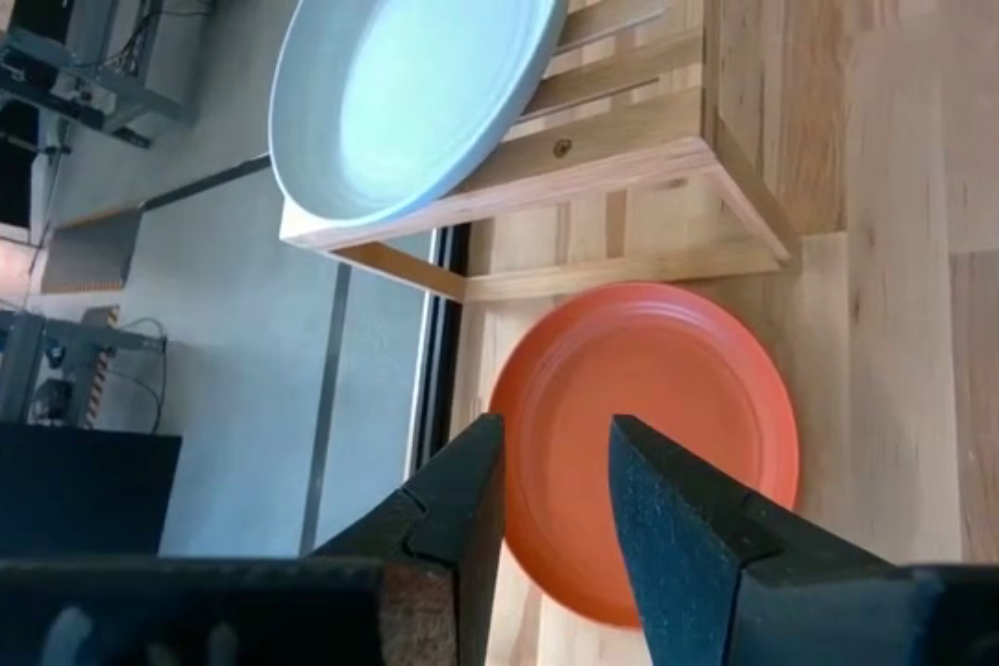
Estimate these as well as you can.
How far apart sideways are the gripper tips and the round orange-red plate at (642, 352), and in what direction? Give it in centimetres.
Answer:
right: 7.2 centimeters
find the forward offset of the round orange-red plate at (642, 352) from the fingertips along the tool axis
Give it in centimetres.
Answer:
25.3 centimeters
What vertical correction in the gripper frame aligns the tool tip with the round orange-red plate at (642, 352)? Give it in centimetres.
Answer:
down: 8.1 centimeters
